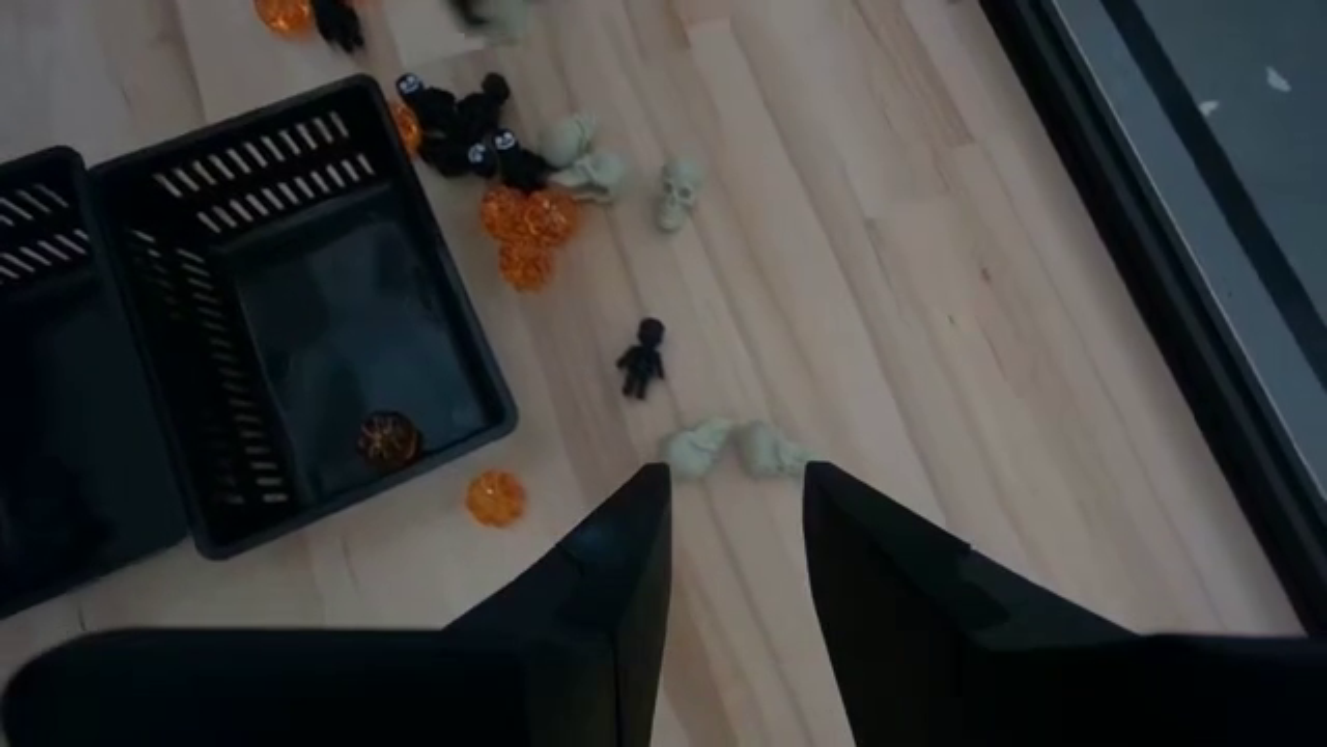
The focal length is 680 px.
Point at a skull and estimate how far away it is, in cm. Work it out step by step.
Location: (685, 175)
Opposite edges: (661, 229), (689, 160)
Size in pixels = sqrt((689 - 661)^2 + (229 - 160)^2) = 74 px
Real size ≈ 3.4 cm
Distance from the camera = focal length * real size / size in pixels = 680 * 3.4 / 74 = 31.2 cm
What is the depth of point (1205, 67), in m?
1.416
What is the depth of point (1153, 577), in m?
0.296
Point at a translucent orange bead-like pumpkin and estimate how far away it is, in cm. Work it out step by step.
Location: (494, 496)
Opposite edges: (467, 499), (525, 499)
Size in pixels = 525 - 467 = 58 px
Real size ≈ 2.3 cm
Distance from the camera = focal length * real size / size in pixels = 680 * 2.3 / 58 = 27.0 cm
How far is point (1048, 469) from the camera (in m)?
0.303
